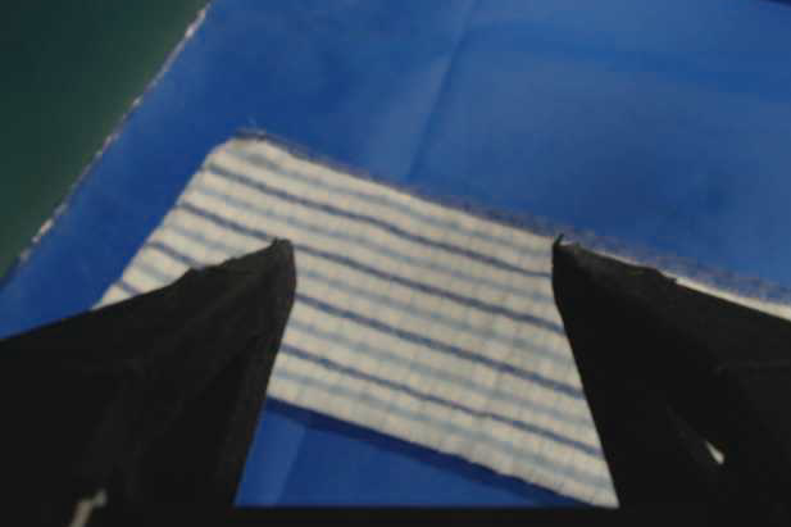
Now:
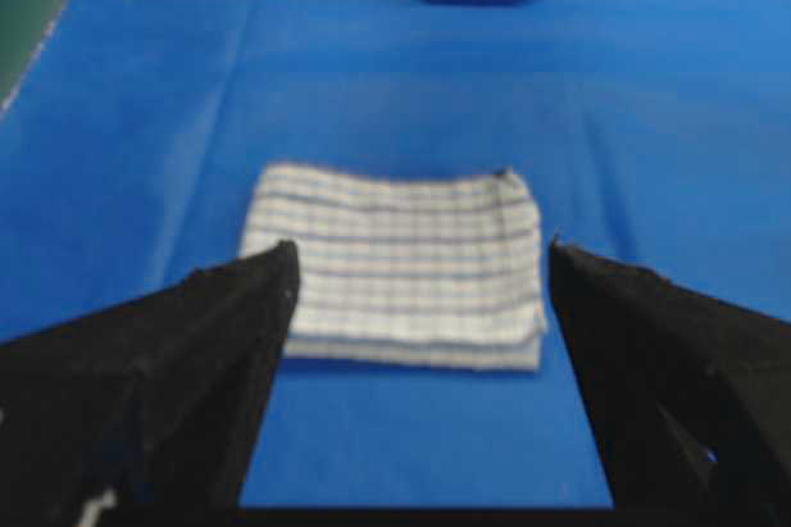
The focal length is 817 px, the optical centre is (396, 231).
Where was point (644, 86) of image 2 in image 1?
out of view
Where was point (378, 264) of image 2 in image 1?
hidden
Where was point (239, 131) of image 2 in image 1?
[464, 127]
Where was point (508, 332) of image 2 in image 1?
out of view
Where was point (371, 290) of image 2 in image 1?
hidden
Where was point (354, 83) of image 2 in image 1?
[617, 87]
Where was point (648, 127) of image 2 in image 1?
out of view
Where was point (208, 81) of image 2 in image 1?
[432, 48]
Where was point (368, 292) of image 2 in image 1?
hidden
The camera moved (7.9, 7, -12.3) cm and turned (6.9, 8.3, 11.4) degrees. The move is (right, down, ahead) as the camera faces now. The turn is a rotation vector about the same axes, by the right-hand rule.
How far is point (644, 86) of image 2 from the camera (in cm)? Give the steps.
Same point in image 1: out of view, so can't triangulate
Depth ≈ 61.4 cm
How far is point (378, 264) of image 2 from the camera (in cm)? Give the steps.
Same point in image 1: hidden, so can't triangulate
Depth ≈ 49.0 cm
